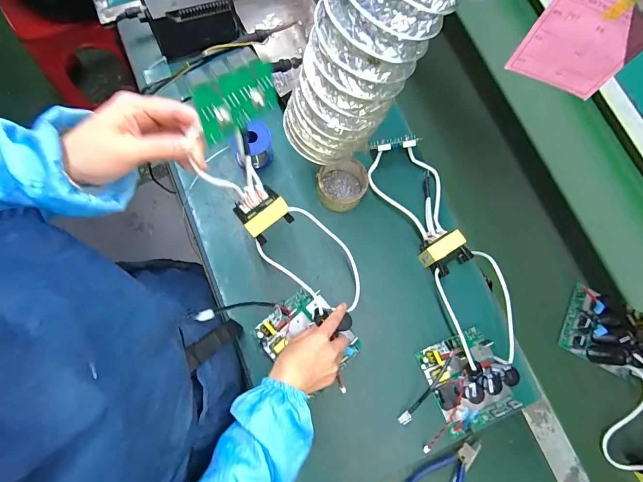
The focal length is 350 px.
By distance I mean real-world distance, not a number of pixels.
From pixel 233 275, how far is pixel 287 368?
0.212m

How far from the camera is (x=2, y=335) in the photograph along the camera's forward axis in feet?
0.635

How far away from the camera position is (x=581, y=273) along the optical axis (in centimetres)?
64.4

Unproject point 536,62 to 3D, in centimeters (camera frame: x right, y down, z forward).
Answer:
(20.4, -16.9, 33.7)

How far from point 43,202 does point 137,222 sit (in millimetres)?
1237

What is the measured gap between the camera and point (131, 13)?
65.5 centimetres

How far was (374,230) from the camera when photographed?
634 millimetres

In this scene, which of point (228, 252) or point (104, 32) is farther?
point (104, 32)

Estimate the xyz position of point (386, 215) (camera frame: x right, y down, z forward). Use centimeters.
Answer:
(11.4, -4.5, 62.8)

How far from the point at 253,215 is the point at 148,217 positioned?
1.120 metres

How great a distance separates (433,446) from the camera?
545 mm

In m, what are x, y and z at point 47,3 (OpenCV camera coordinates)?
(-0.743, -0.645, 0.962)

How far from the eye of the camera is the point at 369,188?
622mm

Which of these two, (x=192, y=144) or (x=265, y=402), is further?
(x=265, y=402)

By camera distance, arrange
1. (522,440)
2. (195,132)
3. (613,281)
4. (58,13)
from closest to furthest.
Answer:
(195,132), (522,440), (613,281), (58,13)

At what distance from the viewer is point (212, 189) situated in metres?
0.614

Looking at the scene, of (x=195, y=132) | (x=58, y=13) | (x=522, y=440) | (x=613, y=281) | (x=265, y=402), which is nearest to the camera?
(x=195, y=132)

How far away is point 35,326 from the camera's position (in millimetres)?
208

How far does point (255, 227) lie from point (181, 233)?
1.141 m

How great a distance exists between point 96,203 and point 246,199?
0.205m

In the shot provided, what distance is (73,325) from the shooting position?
0.227 metres

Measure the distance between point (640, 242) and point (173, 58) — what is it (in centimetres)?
94.9

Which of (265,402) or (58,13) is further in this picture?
(58,13)
